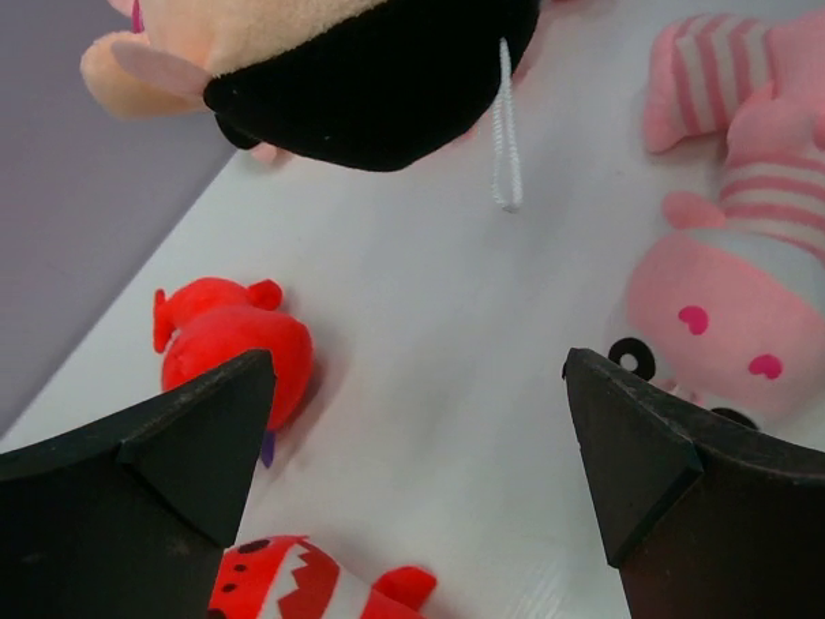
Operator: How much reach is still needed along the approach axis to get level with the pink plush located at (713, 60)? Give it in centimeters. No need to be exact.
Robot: Close to 27 cm.
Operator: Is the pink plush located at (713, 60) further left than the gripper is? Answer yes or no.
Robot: No
